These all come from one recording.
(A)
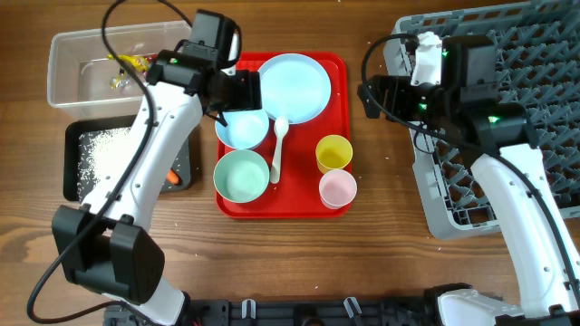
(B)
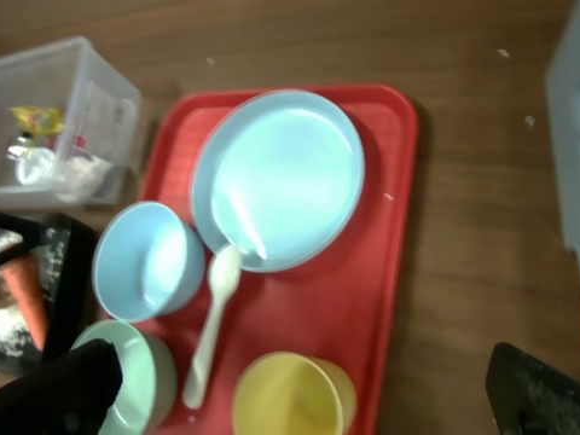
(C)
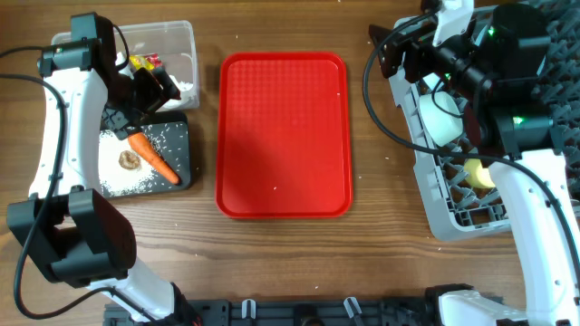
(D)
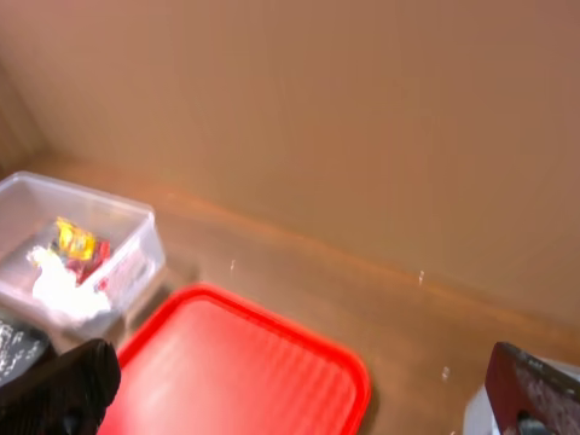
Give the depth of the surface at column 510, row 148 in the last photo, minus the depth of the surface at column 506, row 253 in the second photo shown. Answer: 8.3 cm.
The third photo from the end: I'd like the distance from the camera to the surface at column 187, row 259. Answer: About 36.7 cm.
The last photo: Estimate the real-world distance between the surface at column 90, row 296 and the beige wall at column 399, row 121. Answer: About 42.5 cm.
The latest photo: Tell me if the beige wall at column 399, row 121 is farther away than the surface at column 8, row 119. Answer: No.
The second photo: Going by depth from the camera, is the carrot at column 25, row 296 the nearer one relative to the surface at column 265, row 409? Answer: No.
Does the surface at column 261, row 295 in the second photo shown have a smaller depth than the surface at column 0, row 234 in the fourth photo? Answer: Yes.
